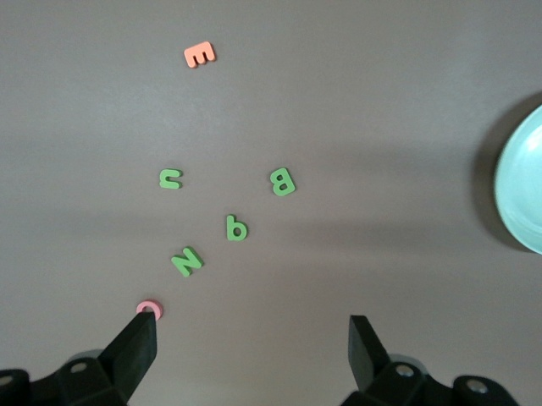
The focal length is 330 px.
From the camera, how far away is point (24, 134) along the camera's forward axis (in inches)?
15.83

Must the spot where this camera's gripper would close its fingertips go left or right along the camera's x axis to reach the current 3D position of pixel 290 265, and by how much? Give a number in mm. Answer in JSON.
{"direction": "right", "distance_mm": 32}

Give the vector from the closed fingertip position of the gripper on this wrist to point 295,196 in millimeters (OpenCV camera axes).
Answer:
(38, -75, 241)

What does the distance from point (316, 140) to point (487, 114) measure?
0.652 ft

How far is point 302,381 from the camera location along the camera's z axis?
1.519 feet

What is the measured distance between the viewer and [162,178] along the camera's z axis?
1.312 ft

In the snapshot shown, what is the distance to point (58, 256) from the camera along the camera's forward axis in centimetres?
43.6

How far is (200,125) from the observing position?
0.39 meters

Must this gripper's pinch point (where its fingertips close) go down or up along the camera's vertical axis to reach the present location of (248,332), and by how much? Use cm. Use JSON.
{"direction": "down", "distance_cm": 11.1}

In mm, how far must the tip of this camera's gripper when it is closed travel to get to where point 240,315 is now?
294

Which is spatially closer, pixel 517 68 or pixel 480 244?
pixel 517 68

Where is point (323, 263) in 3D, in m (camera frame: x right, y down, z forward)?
(0.064, 0.073, 0.423)

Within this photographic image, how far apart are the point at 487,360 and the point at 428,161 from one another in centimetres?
29.1

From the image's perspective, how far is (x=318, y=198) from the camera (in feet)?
1.33

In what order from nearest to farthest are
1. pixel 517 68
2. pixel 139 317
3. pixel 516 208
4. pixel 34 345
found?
1. pixel 139 317
2. pixel 517 68
3. pixel 516 208
4. pixel 34 345

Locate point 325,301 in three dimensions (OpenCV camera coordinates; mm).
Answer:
(69, 126, 435)

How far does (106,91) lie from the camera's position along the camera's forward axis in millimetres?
387

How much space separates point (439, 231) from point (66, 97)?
48.5 centimetres

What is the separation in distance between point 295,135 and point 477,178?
22.4 centimetres

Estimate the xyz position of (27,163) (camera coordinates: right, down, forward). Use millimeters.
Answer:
(-310, -54, 410)

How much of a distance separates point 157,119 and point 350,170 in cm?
23.9

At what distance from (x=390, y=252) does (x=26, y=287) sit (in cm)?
49.3

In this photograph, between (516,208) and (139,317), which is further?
(516,208)

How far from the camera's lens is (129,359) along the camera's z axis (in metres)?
0.12

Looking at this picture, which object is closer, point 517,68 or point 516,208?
point 517,68

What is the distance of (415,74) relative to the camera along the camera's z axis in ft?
1.21

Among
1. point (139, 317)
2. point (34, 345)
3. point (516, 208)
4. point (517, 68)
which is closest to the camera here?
point (139, 317)
